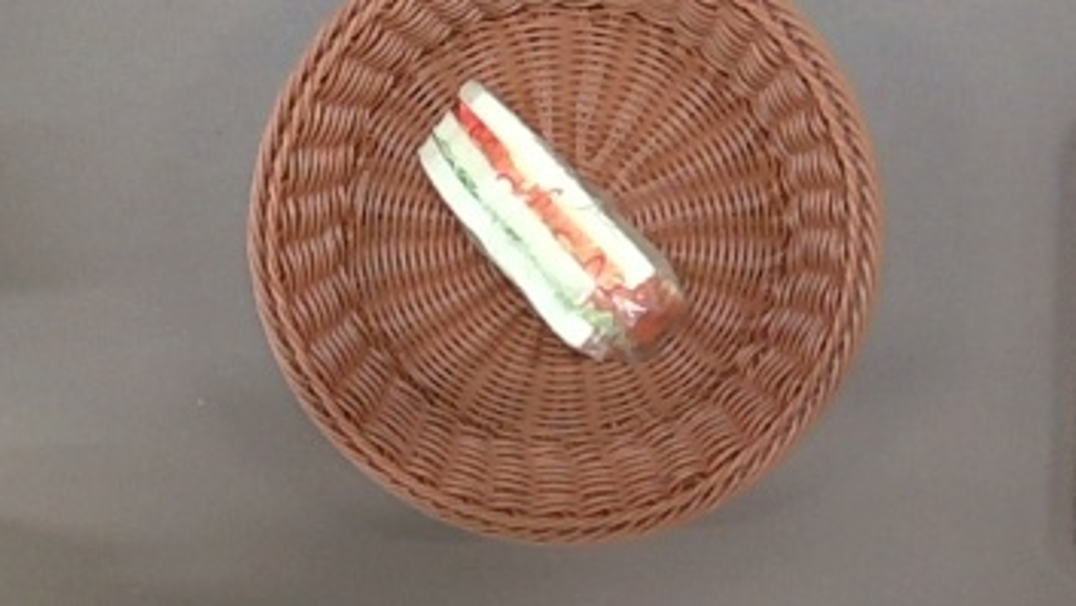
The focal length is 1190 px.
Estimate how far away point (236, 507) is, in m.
0.64
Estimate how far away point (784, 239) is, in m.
0.58
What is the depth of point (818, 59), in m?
0.53
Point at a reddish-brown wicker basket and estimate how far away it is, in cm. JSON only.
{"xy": [644, 53], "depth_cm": 57.3}
